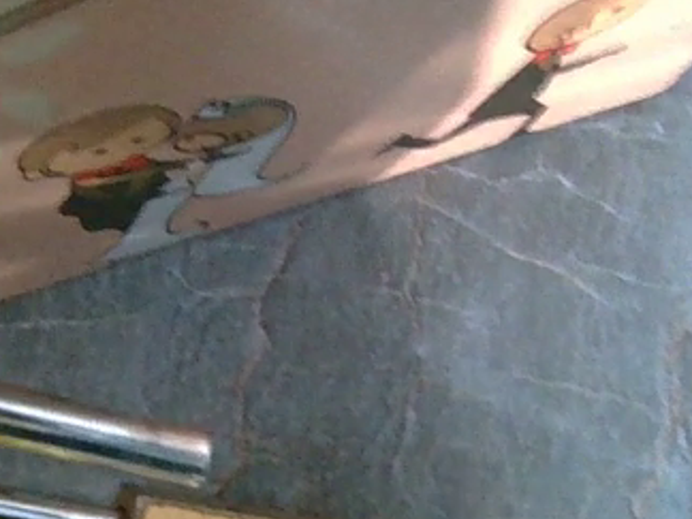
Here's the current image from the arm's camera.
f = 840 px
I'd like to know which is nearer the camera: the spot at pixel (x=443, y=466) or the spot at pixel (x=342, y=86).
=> the spot at pixel (x=342, y=86)
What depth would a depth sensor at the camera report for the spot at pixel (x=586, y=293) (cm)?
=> 11.0 cm
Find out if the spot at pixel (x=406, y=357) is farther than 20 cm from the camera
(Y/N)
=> N
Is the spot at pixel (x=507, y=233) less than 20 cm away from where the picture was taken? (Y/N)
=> Y
